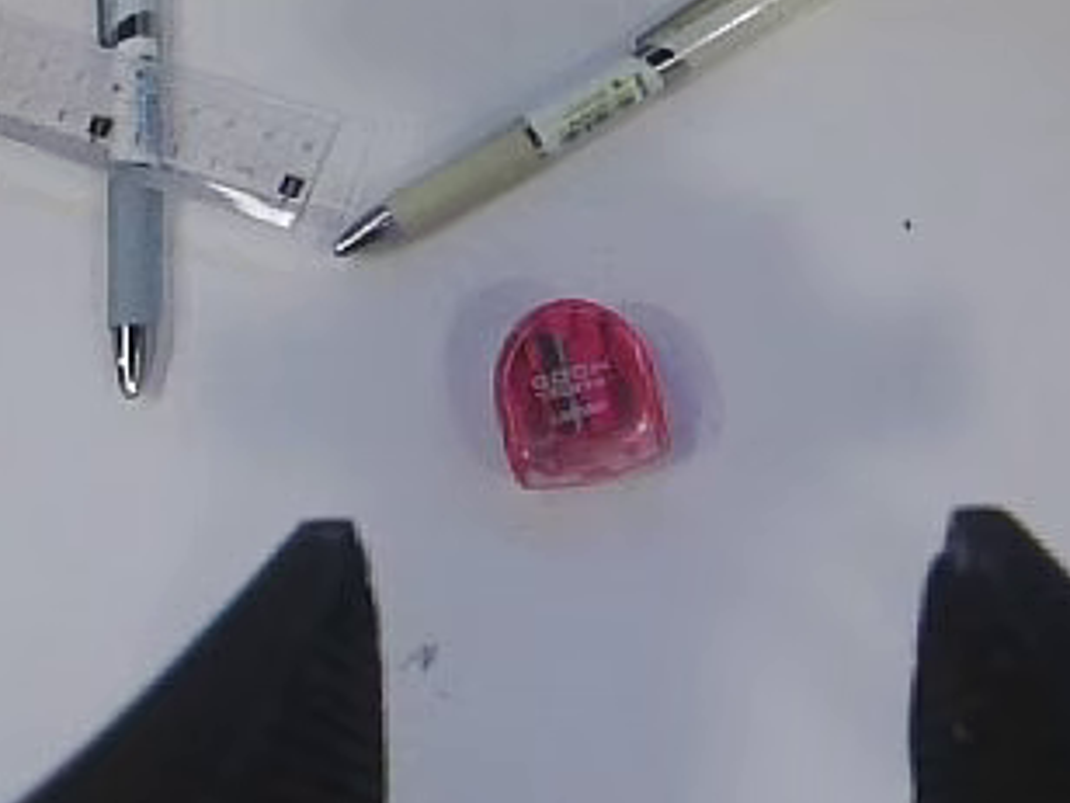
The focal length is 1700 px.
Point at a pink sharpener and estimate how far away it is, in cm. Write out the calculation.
Position in the image: (578, 394)
Edges: (567, 302), (591, 485)
Size in pixels = √((591 - 567)² + (485 - 302)²) = 185 px
Physical size ≈ 4.1 cm
Depth = focal length × physical size / size in pixels = 1700 × 4.1 / 185 = 37.7 cm
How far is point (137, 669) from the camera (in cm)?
38.3
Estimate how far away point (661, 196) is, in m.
0.412
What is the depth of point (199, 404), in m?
0.401
